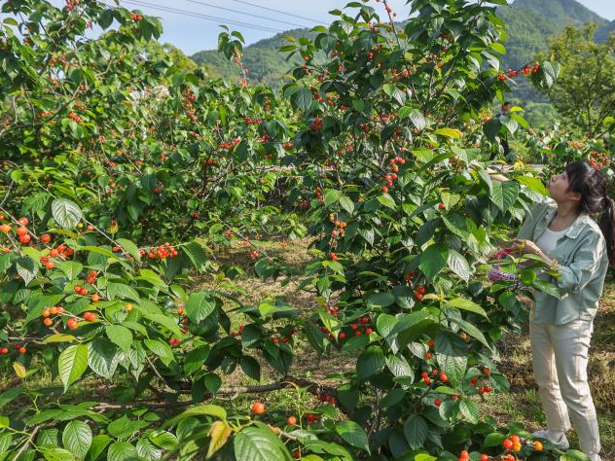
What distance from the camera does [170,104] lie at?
5.07 metres

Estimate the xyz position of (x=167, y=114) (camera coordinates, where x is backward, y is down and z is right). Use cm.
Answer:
(-521, -149, -178)

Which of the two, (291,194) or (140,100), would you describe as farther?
(140,100)

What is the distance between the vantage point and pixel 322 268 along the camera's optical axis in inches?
96.9

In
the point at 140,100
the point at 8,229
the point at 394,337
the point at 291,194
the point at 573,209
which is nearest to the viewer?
the point at 394,337

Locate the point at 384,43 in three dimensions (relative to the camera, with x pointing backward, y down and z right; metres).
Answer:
(-3.01, -1.39, 0.57)

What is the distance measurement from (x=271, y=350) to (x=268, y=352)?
0.12 feet

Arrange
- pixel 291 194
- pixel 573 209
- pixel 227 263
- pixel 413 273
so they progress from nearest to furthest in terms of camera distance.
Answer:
1. pixel 413 273
2. pixel 573 209
3. pixel 291 194
4. pixel 227 263

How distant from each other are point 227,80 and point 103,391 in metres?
3.86

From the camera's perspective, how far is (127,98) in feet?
15.0

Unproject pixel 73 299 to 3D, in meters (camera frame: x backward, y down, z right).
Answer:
(-1.73, 0.29, -0.98)

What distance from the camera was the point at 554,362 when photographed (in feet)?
9.77

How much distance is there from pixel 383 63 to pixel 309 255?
18.7 feet

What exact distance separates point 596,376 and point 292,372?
3.10 m

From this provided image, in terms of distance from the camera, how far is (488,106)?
2.87m

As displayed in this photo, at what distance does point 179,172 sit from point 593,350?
4.79 meters

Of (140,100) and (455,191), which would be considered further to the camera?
(140,100)

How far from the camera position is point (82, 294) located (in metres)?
1.72

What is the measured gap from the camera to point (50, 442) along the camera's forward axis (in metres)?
1.44

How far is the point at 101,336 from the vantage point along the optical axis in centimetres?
152

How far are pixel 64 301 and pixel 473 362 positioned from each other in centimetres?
199

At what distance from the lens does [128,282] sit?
2.08 meters
